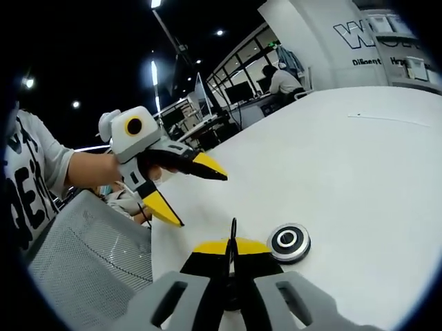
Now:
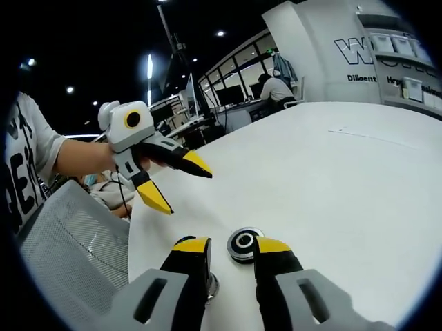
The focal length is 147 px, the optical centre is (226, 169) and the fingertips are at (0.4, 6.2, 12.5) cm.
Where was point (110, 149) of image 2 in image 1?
[115, 160]
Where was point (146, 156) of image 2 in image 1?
[155, 163]
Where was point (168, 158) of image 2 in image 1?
[177, 163]
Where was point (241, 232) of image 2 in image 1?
[281, 230]
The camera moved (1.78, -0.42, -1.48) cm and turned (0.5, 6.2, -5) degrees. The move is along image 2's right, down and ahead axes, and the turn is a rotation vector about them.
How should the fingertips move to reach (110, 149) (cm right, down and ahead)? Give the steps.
In image 1: (115, 160)
Lens distortion: too large to triangulate
Depth by eye ≈ 18.5 cm
Right of the camera ≈ -19.4 cm
Down from the camera ≈ -3.3 cm
Offset = (right, down, depth) - fingertips = (-19.4, -3.3, 18.5) - (0.4, 6.2, 12.5) = (-19.8, -9.5, 6.0) cm
Would closing now pinch that exact spot? no
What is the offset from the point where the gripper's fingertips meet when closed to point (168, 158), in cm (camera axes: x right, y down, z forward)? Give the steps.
In image 1: (177, 163)
Lens distortion: small
With the camera's turn undone = (177, 163) rotated by (-0.5, -6.2, 5) degrees = (159, 159)
Shift in x = 159 - 168 = -9 px, too small to triangulate
Depth by eye ≈ 20.3 cm
Right of the camera ≈ -8.6 cm
Down from the camera ≈ -1.7 cm
Offset = (right, down, depth) - fingertips = (-8.6, -1.7, 20.3) - (0.4, 6.2, 12.5) = (-9.0, -7.9, 7.8) cm
Would closing now pinch that exact spot? no
